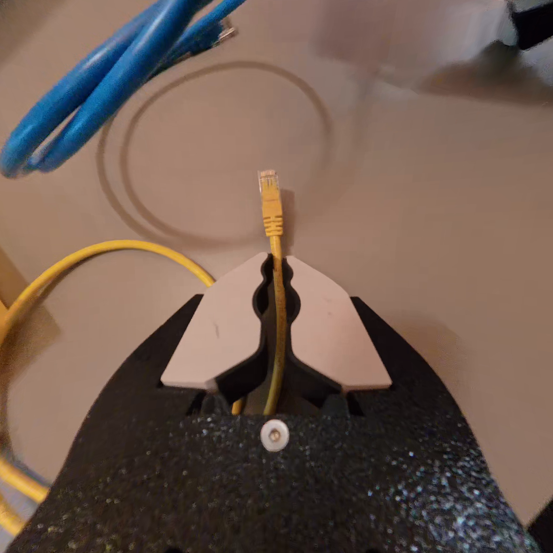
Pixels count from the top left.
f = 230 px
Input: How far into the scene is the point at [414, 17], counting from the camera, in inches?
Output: 6.5 inches
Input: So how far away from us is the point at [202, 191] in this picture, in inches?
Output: 6.5 inches
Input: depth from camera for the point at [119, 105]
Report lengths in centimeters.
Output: 6.6 centimeters
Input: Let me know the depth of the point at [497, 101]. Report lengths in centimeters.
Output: 14.8 centimeters
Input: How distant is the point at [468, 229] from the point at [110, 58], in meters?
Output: 0.178 meters
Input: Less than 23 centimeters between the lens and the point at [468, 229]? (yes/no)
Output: yes
